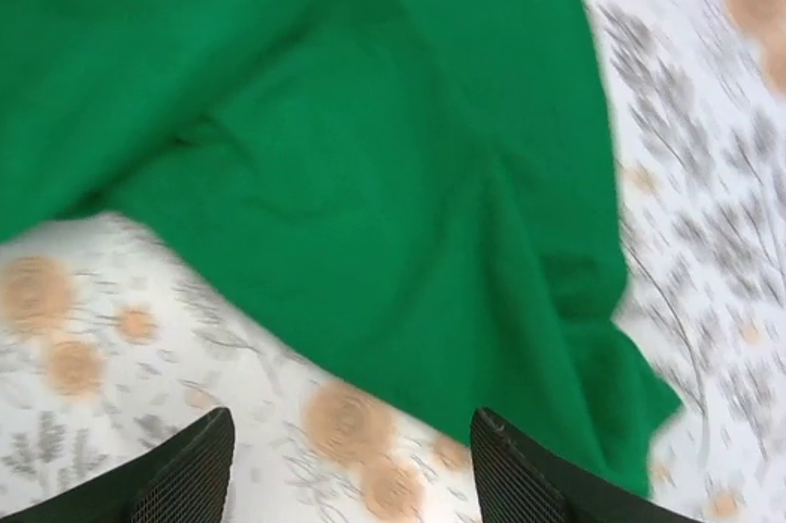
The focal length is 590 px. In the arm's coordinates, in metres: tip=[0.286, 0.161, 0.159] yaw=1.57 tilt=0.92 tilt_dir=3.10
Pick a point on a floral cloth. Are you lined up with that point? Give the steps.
Floral cloth: pixel (48, 354)
Going straight down, the gripper lands at: (339, 396)
Offset right in the image ~ -0.145 m
Offset up in the image ~ 0.021 m
Image right, in the arm's axes = (cos(yaw), sin(yaw)) = (cos(1.57), sin(1.57)) = (0.001, 1.000)
Image up, in the arm's axes = (-sin(yaw), cos(yaw)) = (-1.000, 0.001)
Move = offset right * image right + offset up * image up = -0.145 * (0.001, 1.000) + 0.021 * (-1.000, 0.001) = (-0.021, -0.145) m
Target = tip + move = (0.286, 0.161) + (-0.021, -0.145) = (0.265, 0.016) m
Length of the move = sqrt((-0.021)**2 + (-0.145)**2) = 0.147 m
Lined up (within 0.02 m)? 0.147 >= 0.02, so no
